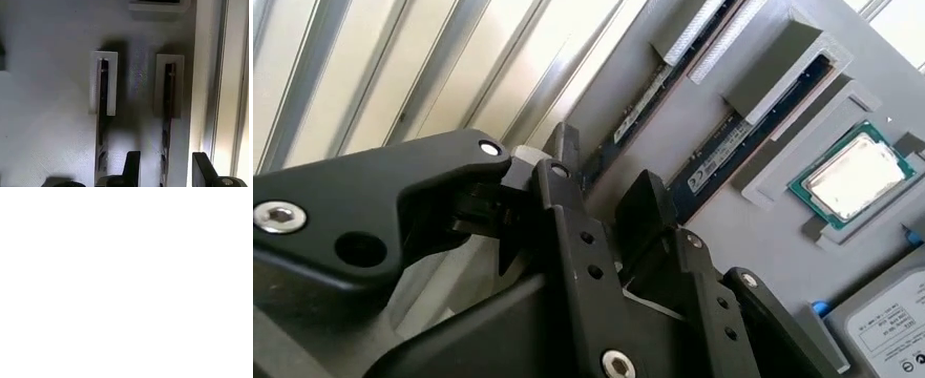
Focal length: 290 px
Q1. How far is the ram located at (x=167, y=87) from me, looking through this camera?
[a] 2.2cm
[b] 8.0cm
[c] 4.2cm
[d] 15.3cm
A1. [d]

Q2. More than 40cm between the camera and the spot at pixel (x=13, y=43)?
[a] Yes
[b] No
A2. [b]

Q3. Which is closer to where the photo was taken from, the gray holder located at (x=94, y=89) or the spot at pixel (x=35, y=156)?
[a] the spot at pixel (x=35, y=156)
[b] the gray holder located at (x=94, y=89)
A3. [b]

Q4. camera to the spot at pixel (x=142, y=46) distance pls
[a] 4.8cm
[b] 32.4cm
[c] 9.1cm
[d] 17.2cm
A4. [d]

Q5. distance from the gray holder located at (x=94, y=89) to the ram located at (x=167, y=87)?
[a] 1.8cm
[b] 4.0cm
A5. [b]

